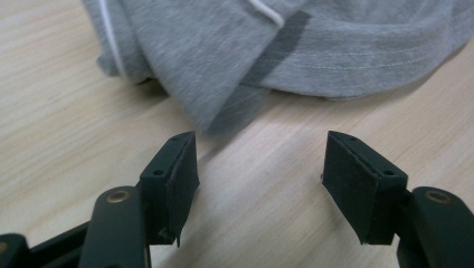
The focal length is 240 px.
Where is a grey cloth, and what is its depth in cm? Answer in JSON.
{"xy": [352, 48], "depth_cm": 12.2}
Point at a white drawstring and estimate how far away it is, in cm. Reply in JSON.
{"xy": [272, 12], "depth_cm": 10.4}
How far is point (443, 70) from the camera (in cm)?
14.9
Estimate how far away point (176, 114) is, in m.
0.13
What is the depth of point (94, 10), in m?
0.11
